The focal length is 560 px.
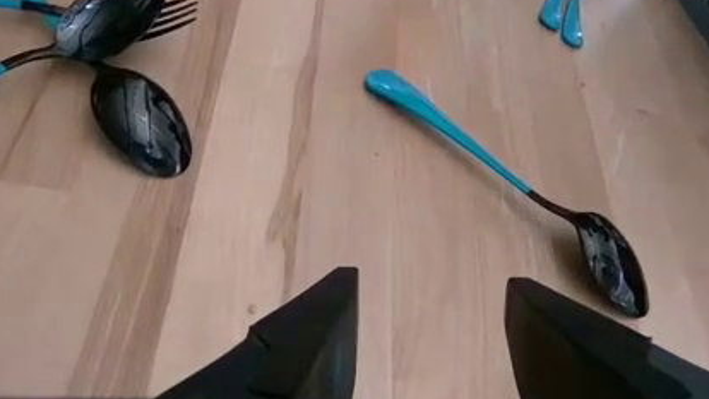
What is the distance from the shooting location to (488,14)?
383mm

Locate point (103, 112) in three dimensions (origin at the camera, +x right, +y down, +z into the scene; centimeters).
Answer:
(-10.6, -3.7, 23.9)

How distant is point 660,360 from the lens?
67 millimetres

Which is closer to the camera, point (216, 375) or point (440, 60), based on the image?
point (216, 375)

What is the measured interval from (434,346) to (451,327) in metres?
0.01

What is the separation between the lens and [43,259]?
21.2 centimetres

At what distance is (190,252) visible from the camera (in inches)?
9.11

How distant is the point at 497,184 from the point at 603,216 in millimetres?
59

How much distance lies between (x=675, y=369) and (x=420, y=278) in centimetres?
19.6

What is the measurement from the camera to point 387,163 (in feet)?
0.94

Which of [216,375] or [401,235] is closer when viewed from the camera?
[216,375]

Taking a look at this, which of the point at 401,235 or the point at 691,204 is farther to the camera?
the point at 691,204

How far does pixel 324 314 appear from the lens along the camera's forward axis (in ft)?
0.27

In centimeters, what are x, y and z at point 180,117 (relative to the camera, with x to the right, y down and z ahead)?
(-7.8, -3.7, 25.3)

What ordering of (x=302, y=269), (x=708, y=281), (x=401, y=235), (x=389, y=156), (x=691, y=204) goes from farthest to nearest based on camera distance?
(x=691, y=204) > (x=708, y=281) > (x=389, y=156) > (x=401, y=235) > (x=302, y=269)

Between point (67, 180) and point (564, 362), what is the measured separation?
213 mm

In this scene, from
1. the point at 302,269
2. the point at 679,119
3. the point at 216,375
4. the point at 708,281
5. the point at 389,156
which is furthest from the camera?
the point at 679,119

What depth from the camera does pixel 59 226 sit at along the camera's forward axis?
22.0 cm

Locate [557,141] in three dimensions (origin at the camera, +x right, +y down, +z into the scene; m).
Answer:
(0.127, -0.036, 0.340)

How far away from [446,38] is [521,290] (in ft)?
0.94

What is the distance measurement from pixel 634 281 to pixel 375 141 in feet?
0.51

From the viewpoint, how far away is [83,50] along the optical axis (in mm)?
245

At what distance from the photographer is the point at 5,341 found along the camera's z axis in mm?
195
